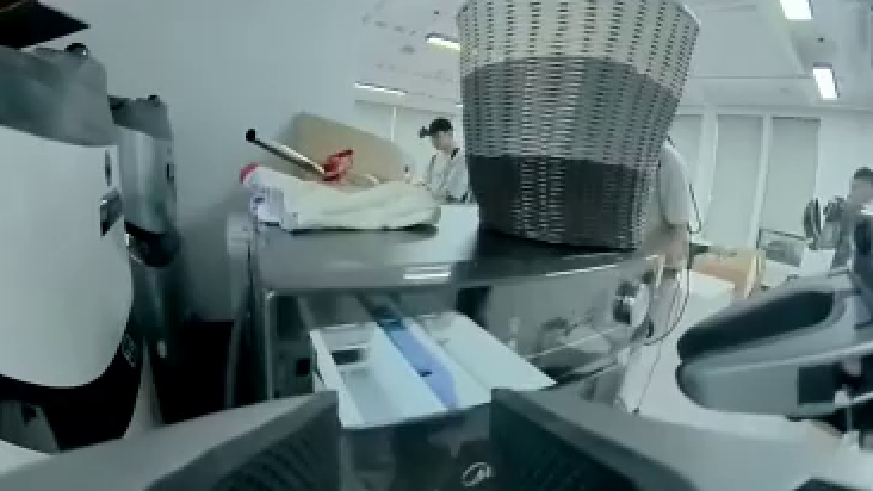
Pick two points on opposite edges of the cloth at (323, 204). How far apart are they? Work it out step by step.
True span ≈ 29.8 cm
Endpoints: (251, 196), (436, 217)
Span in the image = √((436 - 251)² + (217 - 196)²) = 186 px
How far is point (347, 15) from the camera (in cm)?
163.0
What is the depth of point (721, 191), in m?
4.173
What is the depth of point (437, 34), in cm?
372.2
